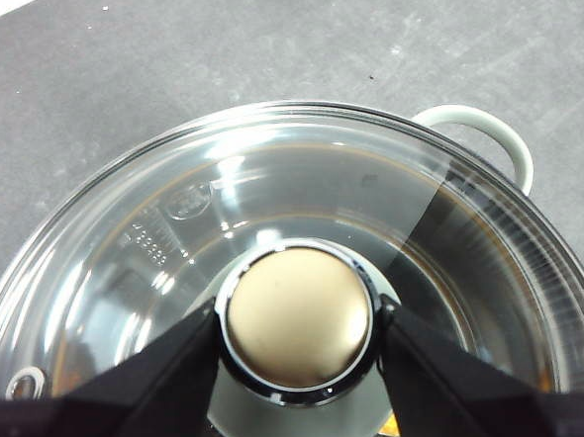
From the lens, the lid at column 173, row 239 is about 216 millimeters away.
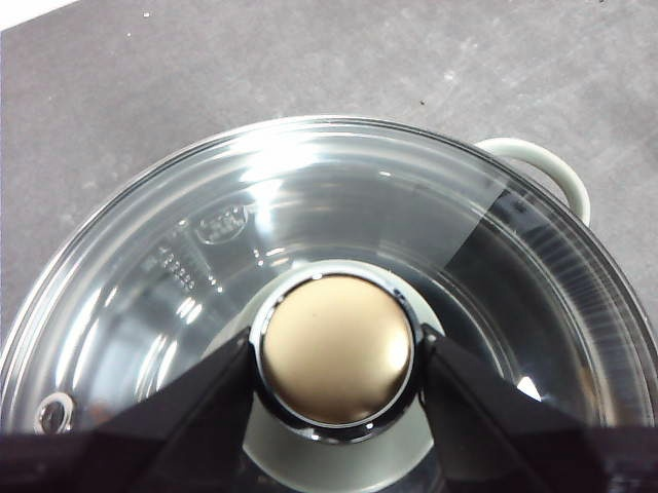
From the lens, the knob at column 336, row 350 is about 111 millimeters away.
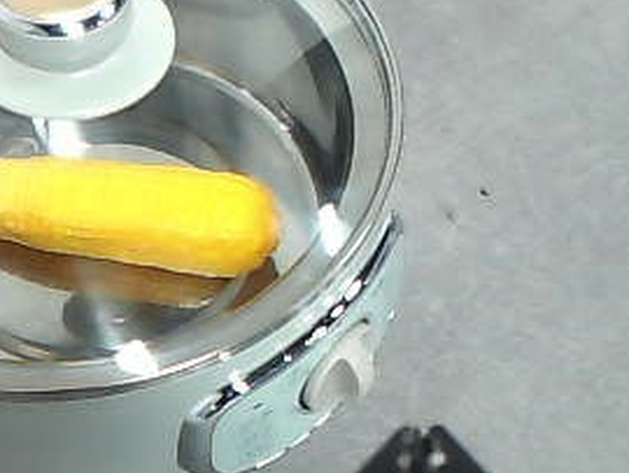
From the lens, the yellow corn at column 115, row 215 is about 436 millimeters away.
